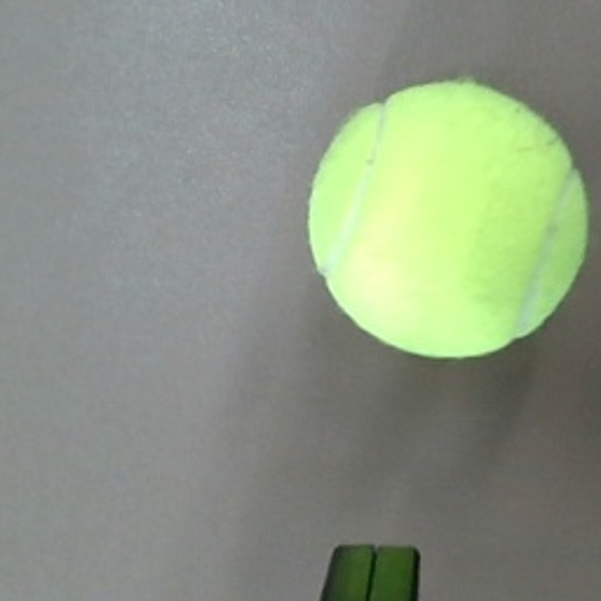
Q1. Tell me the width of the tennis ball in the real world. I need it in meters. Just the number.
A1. 0.064

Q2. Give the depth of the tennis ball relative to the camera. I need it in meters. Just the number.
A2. 0.200

